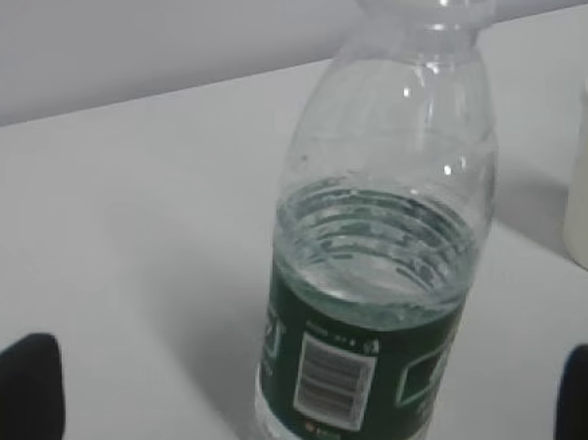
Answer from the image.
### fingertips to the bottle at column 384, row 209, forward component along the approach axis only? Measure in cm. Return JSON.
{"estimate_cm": 5.4}

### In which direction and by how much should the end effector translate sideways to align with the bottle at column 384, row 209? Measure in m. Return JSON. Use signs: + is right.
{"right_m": 0.017}

